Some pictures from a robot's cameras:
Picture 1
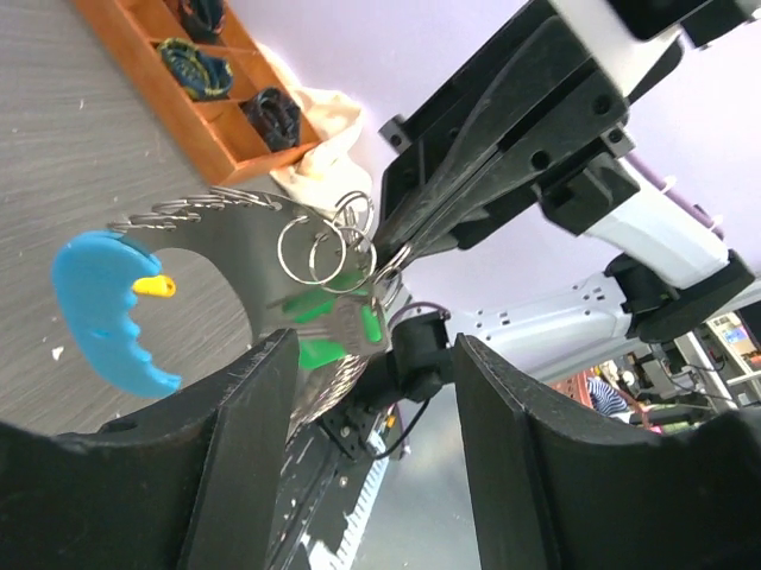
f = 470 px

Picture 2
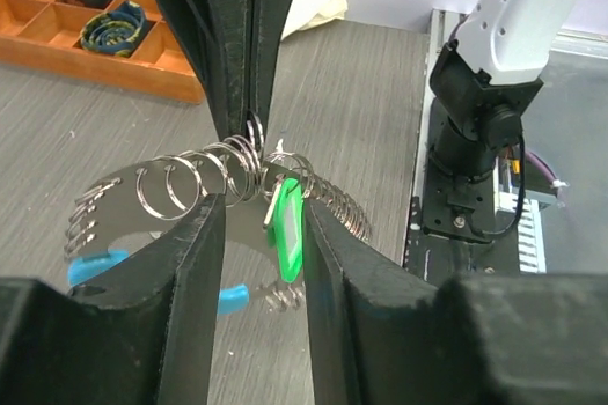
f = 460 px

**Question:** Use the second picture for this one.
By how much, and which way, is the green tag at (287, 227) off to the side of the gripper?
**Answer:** 0.9 cm to the right.

